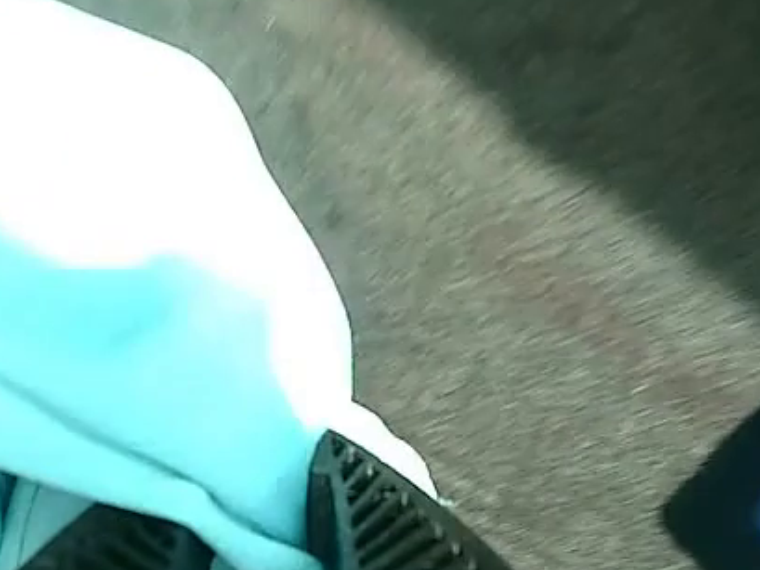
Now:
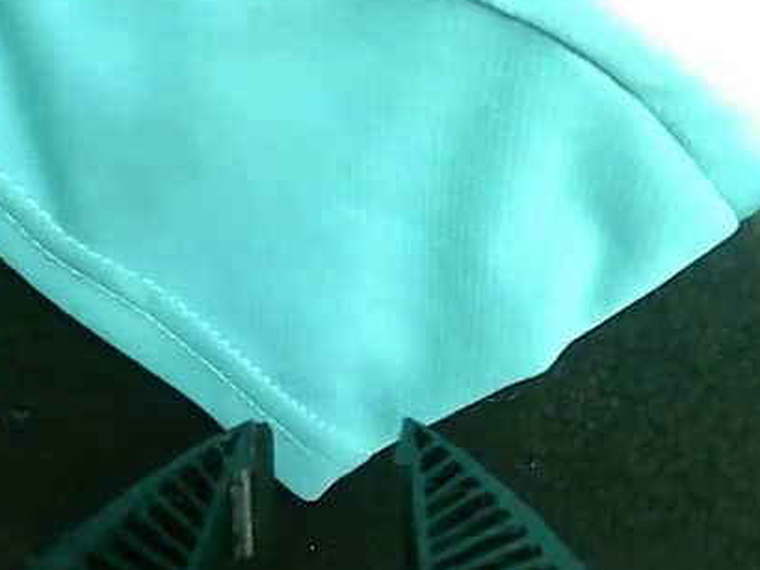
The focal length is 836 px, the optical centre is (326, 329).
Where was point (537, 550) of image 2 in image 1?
on the gripper
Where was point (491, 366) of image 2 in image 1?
out of view
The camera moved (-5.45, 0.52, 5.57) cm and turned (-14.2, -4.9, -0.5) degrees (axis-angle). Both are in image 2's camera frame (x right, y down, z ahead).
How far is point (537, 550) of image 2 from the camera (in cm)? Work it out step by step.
Same point in image 1: it moves with the camera, so can't triangulate
Depth by eye ~ 9.9 cm
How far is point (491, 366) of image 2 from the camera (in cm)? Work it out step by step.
Same point in image 1: out of view, so can't triangulate
Depth by eye ~ 16.5 cm
